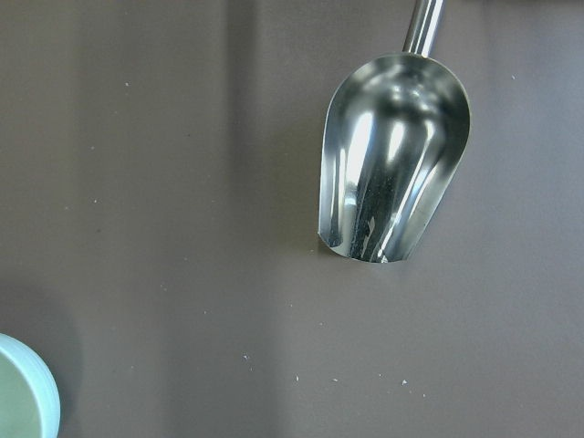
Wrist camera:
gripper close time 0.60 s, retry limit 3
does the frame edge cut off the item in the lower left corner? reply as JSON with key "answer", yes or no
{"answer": "yes"}
Point <213, 303> is how far from the camera in meters? Number only.
0.328
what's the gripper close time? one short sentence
The gripper close time is 0.60 s.
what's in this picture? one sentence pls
A shiny metal scoop lies on a dark grey-brown surface, with part of a pale green round bowl or cup at the lower left.
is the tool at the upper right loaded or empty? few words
empty
